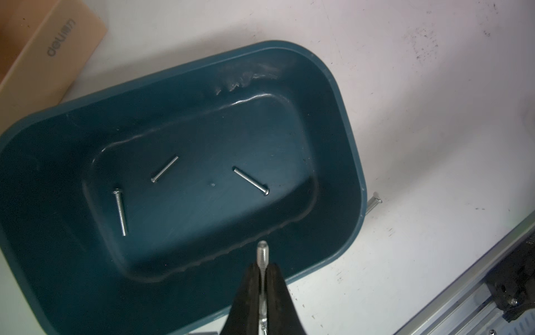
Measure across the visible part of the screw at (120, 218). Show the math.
True span ≈ 4.3 cm
Edges: (117, 188), (122, 235)
Span in pixels = √((122 − 117)² + (235 − 188)²) = 47 px
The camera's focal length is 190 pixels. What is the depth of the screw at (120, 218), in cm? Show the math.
Distance from the camera = focal length × true span / span in pixels = 190 × 4.3 / 47 = 17.4 cm
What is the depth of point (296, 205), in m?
0.209
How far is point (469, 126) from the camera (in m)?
0.239
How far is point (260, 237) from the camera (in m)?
0.203
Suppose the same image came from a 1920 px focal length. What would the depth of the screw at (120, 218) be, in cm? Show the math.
Distance from the camera = focal length × true span / span in pixels = 1920 × 4.3 / 47 = 175.7 cm
